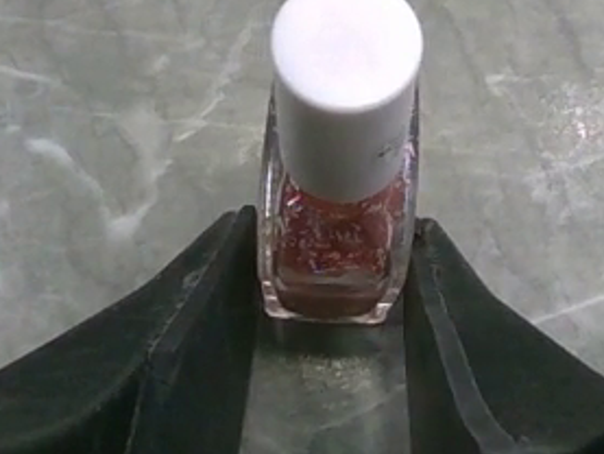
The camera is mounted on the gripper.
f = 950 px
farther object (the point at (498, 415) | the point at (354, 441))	The point at (354, 441)
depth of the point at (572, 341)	155 mm
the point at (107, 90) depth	166 mm
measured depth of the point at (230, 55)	168 mm
